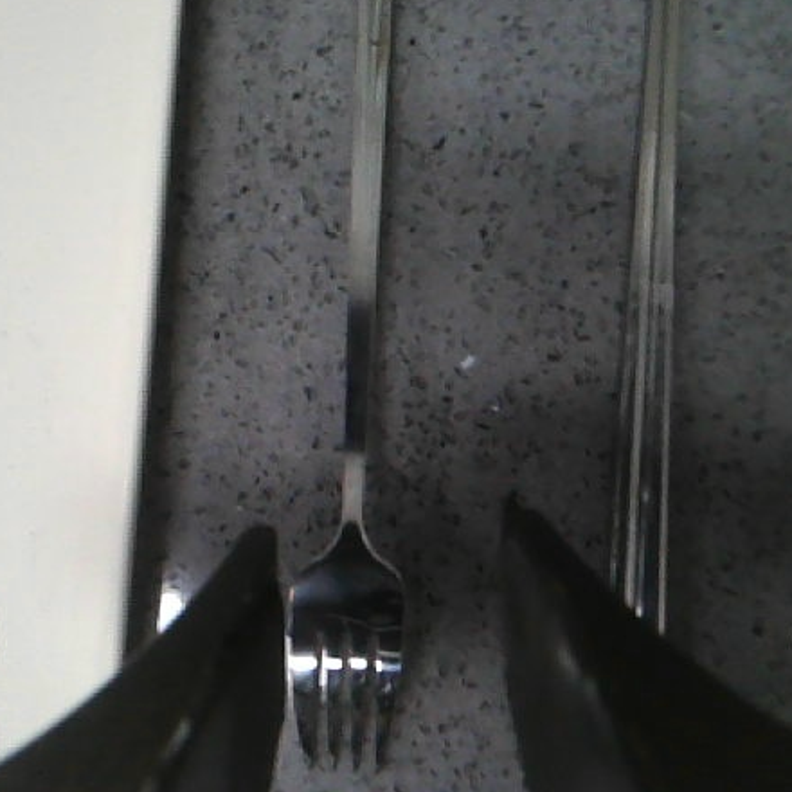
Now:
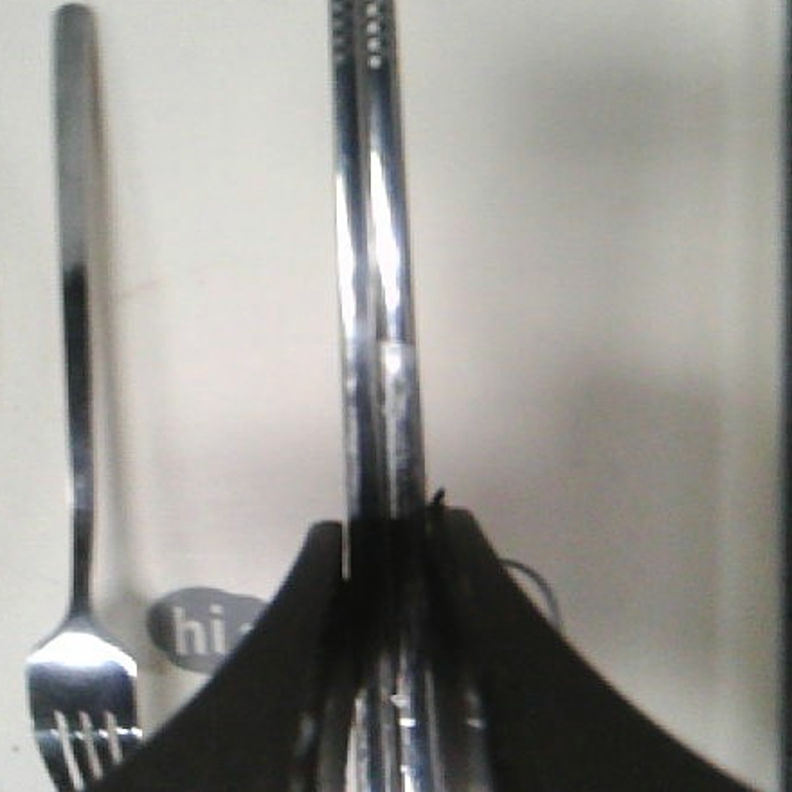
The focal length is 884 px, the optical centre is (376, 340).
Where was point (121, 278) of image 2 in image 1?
out of view
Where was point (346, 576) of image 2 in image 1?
on the gripper
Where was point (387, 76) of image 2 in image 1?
moved
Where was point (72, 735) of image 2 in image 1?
moved
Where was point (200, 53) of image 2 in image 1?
out of view
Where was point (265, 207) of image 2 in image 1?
out of view
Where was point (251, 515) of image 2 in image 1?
out of view
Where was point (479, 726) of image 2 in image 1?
on the gripper
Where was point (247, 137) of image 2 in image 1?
out of view
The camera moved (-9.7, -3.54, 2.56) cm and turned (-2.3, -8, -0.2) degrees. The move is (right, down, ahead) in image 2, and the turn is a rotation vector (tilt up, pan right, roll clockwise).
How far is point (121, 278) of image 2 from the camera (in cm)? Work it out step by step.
Same point in image 1: out of view, so can't triangulate
Estimated depth ≈ 20.4 cm
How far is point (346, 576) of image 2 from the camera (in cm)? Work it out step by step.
Same point in image 1: it moves with the camera, so can't triangulate
Estimated depth ≈ 9.8 cm
